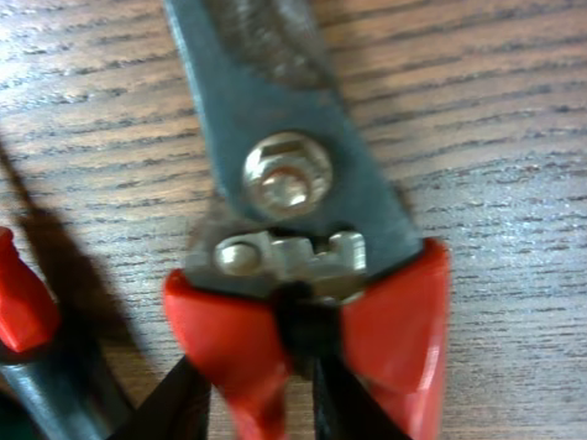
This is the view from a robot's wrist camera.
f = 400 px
Pixel (163,223) is how far from the camera (cm)? 7.7 centimetres
Pixel (431,329) is how far from the camera (cm)? 7.3 centimetres
For this image, determine the depth of pixel (272,183). Use cm. 6.4 centimetres
Not the pixel distance, the real one: how far is pixel (402,341) from pixel (163,223) (cm)? 5.0 centimetres
quick q: pixel (171,392) under 9 centimetres from the cam? yes
